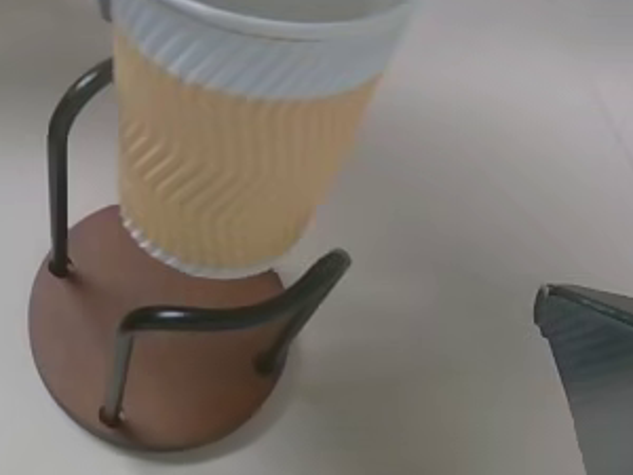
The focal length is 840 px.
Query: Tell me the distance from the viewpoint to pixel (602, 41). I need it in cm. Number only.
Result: 46.2
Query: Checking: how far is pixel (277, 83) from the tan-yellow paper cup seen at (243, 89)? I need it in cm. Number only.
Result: 0.7
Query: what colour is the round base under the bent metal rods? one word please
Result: brown
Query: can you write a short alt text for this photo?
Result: a paper cup with a ridged tan sleeve is tilted above a round holder with dark metal rods.
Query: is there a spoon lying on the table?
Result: no, there's no spoon in view
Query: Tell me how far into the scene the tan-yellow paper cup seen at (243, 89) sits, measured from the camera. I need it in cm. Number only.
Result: 17.5
